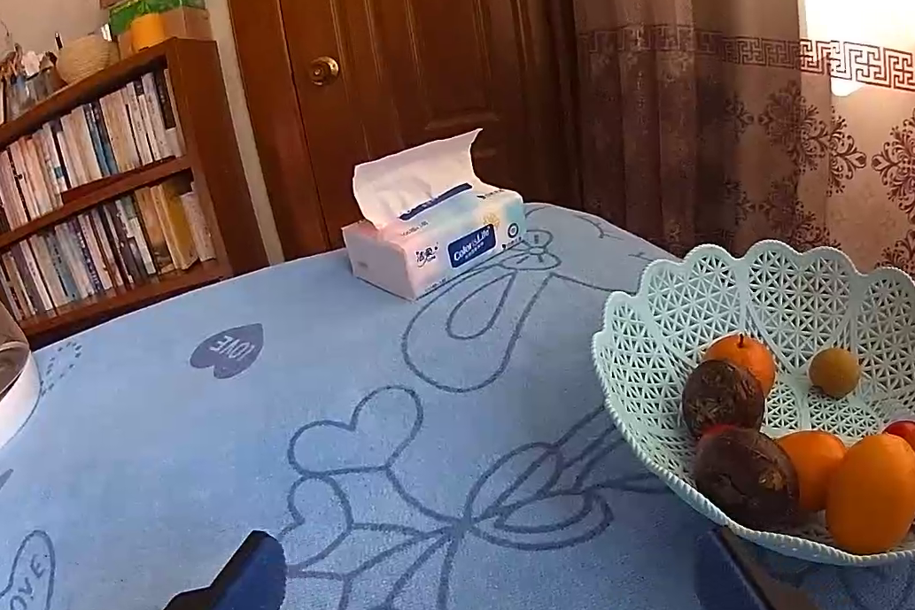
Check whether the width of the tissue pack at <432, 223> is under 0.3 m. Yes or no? yes
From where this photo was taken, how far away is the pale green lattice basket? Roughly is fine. about 0.29 m
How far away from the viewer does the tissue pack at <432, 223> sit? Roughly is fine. about 0.40 m
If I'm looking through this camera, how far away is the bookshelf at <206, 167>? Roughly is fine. about 1.00 m
